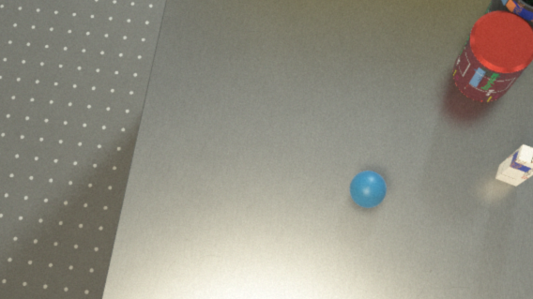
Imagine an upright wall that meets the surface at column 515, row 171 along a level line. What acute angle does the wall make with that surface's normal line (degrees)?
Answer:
90°
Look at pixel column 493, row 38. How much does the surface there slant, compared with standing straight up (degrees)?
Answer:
90°
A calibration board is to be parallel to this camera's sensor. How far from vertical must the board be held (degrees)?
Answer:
75°
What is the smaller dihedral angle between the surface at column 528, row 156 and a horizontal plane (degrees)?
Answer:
1°
